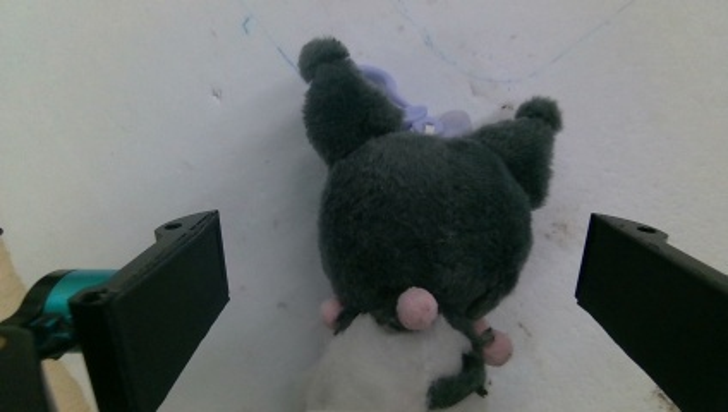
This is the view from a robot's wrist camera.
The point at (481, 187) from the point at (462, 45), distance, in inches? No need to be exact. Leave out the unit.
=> 4
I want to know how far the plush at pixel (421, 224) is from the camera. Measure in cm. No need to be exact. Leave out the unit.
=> 9
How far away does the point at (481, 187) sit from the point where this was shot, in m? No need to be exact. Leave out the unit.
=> 0.10
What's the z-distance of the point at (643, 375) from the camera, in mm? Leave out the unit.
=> 141
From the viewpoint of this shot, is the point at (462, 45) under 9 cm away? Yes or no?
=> no
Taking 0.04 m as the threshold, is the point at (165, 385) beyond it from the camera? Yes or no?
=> yes
